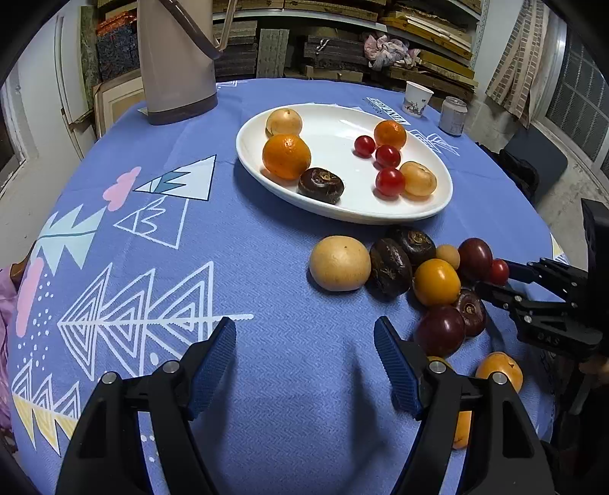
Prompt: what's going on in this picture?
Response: a gripper reaches over a table with a blue patterned cloth, where various round fruits and vegetables sit on a white plate and in a pile beside it, with another gripper coming in from the right.

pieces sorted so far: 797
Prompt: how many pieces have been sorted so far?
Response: 797 pieces

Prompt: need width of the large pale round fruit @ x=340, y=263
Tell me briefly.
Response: The large pale round fruit @ x=340, y=263 has a width of 4.3 cm.

